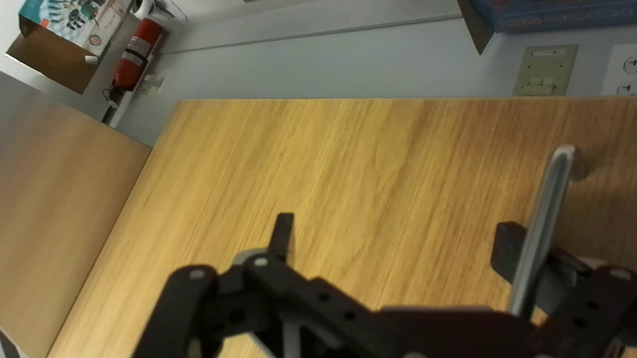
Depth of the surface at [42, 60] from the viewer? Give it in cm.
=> 133.4 centimeters.
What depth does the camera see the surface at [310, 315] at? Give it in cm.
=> 8.6 centimeters.
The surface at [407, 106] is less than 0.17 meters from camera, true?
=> No.
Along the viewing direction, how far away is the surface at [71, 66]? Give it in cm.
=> 137.8 centimeters.
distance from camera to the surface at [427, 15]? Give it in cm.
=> 77.9 centimeters.
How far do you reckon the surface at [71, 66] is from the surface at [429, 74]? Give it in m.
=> 1.343 meters.
